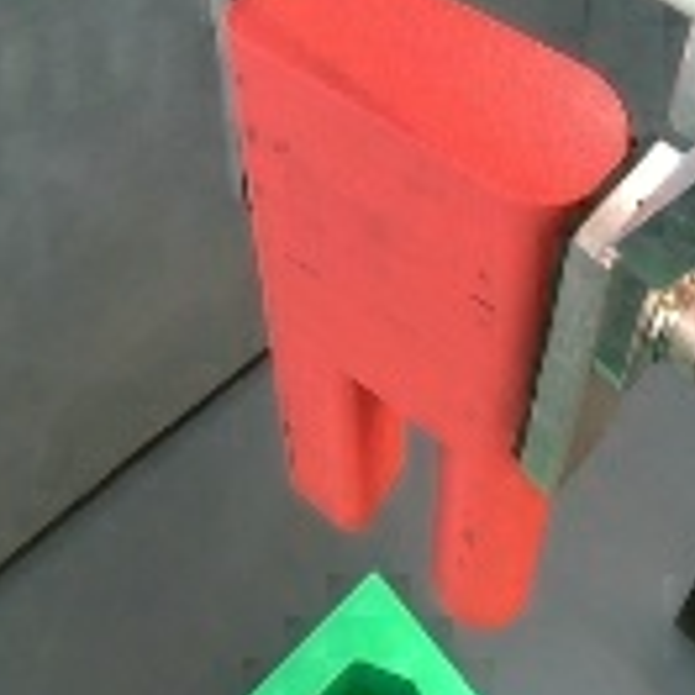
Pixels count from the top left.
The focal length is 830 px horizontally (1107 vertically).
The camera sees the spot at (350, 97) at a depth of 13 centimeters.
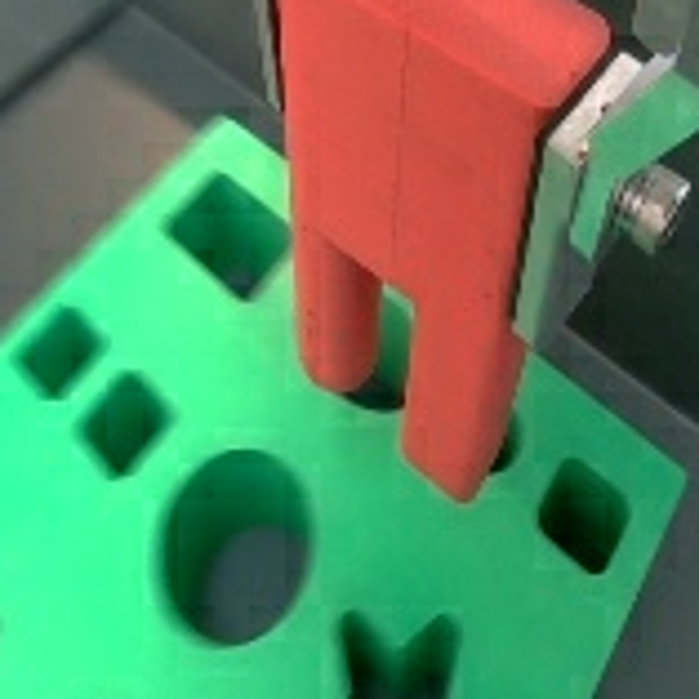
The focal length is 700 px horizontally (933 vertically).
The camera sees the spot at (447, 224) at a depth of 13 centimeters.
